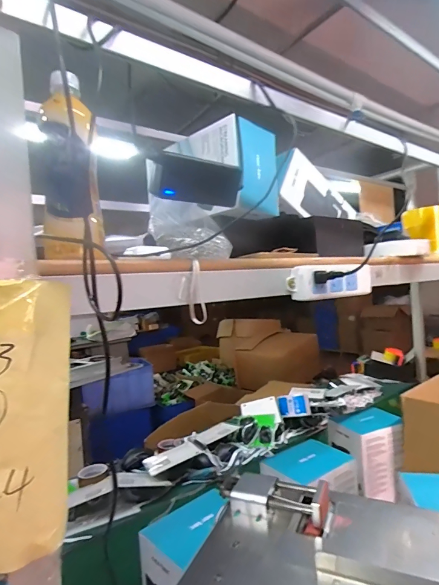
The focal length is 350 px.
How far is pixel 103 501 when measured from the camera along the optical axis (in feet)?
3.08

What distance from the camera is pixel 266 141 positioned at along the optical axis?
0.62m

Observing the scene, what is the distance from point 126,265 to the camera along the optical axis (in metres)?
0.39

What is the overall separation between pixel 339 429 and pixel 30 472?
74.6cm

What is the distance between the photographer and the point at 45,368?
0.968 ft

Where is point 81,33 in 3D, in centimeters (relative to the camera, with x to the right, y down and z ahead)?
(-12.3, -23.1, 31.6)

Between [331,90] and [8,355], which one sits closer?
[8,355]

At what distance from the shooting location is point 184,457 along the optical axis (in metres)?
1.11

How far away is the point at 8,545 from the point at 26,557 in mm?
19

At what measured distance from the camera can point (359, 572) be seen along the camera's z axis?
1.106 ft

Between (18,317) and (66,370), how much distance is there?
64 millimetres

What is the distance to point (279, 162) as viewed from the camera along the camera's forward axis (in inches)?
25.92

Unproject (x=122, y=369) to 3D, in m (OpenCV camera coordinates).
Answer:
(-0.613, 0.487, 2.236)

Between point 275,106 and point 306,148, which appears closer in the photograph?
point 275,106

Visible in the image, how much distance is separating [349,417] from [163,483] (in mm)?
570

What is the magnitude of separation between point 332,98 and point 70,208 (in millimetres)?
1025

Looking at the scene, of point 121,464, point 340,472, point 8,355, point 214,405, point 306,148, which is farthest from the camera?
point 214,405

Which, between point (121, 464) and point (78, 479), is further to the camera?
point (121, 464)

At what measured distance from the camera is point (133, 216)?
0.95m

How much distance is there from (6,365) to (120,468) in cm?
103.2

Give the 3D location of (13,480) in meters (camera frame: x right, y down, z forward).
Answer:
(-0.162, 0.148, 0.278)

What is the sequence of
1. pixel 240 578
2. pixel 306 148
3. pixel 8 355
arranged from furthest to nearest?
pixel 306 148 → pixel 240 578 → pixel 8 355

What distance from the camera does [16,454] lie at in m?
0.28
